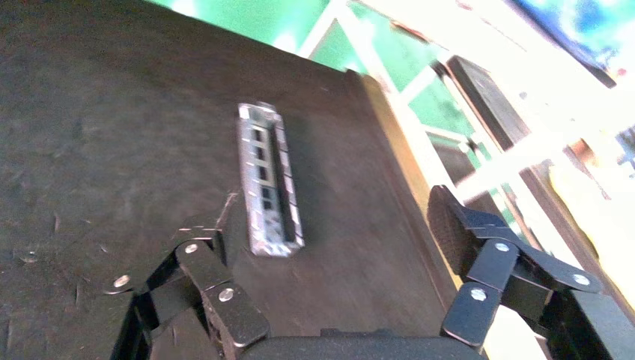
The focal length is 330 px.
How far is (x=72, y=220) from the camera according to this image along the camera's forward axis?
19.0 centimetres

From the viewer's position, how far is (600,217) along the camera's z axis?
28.32 inches

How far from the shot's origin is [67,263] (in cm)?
18.0

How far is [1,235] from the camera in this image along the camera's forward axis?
0.17 m

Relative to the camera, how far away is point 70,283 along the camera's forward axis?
7.01 inches
